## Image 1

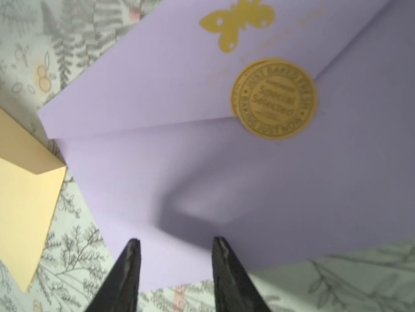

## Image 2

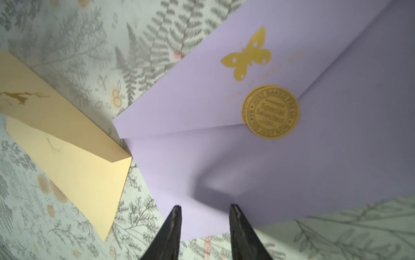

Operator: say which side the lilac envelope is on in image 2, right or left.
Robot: Right.
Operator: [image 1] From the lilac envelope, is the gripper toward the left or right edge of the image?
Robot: Left.
